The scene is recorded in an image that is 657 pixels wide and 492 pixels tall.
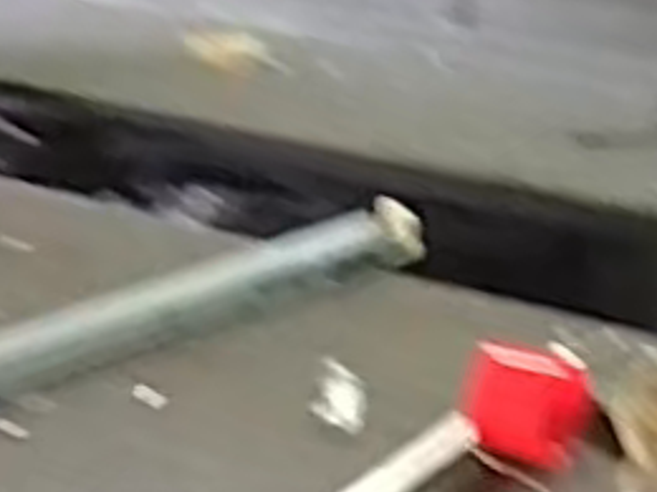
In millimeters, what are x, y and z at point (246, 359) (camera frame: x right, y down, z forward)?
(-58, 83, 1139)

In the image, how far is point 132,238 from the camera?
141.2 cm

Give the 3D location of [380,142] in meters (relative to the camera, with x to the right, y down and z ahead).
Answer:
(0.060, -0.117, 1.766)

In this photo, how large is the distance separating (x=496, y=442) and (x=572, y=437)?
5.1 centimetres

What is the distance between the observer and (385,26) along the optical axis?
95.26 inches

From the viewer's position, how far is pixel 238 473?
39.82 inches

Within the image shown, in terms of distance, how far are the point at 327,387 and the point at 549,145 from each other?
797 millimetres

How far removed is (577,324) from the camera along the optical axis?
1.151 m

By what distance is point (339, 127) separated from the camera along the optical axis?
5.945ft

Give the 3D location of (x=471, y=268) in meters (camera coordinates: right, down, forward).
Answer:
(0.203, 0.032, 2.197)

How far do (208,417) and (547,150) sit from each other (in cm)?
80.2

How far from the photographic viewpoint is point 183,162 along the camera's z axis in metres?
2.688

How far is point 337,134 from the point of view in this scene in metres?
1.800

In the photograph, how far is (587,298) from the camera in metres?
2.082

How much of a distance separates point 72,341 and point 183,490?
0.214 metres

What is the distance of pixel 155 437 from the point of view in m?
1.047

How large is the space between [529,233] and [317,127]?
1.531ft
